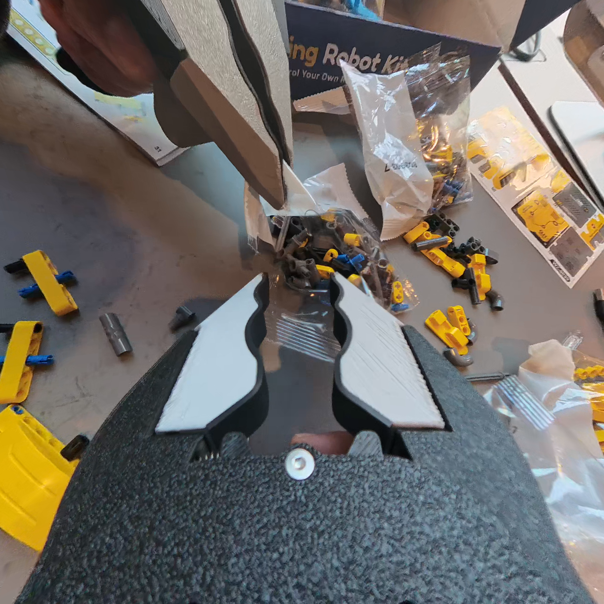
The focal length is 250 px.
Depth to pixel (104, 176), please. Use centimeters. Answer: 16.5 cm.
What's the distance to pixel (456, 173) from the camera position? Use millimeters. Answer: 198 mm.
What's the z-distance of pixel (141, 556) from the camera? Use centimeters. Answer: 4.0 cm.
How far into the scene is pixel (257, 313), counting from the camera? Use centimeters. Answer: 10.2 cm.
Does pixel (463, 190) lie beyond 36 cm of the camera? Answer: No.
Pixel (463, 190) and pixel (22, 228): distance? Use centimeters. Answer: 30.9 cm.
